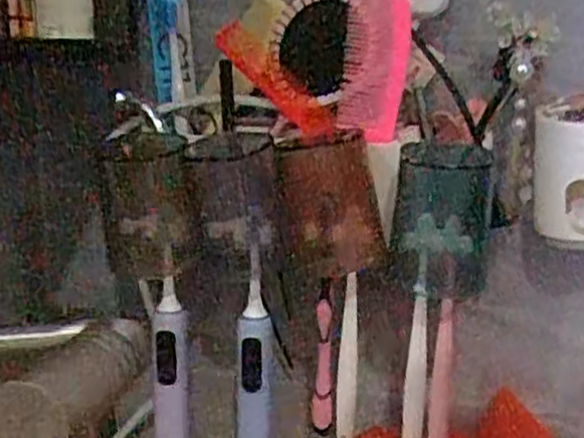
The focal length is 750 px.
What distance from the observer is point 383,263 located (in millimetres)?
569

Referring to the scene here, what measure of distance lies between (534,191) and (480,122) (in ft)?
0.221

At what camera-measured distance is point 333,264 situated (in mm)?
549

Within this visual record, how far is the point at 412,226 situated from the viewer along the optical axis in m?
0.556

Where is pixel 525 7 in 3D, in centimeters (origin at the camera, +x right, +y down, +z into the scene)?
(16.7, -15.2, 53.0)

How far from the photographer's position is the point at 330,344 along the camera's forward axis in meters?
0.543

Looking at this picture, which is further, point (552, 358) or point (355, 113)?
point (552, 358)

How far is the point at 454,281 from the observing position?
0.506 metres

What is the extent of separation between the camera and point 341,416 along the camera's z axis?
56.0 centimetres

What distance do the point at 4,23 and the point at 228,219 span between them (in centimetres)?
20.2

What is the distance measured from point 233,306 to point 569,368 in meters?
0.281

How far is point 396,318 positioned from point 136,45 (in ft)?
1.009

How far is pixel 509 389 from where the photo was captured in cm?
61.4

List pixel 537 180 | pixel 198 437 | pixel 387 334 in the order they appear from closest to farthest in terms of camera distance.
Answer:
pixel 537 180 → pixel 387 334 → pixel 198 437

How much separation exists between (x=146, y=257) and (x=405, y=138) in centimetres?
21.2

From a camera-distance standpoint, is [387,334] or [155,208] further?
[387,334]

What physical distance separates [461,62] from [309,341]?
0.244 metres

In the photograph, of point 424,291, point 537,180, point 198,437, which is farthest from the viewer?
point 198,437

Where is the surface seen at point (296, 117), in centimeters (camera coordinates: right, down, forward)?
(0.3, -7.6, 55.6)

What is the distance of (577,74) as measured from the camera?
0.547 meters

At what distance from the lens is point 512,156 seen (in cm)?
55.5

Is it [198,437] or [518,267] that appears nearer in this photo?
[518,267]

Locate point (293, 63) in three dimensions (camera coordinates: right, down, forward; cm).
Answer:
(0.1, -11.8, 57.1)
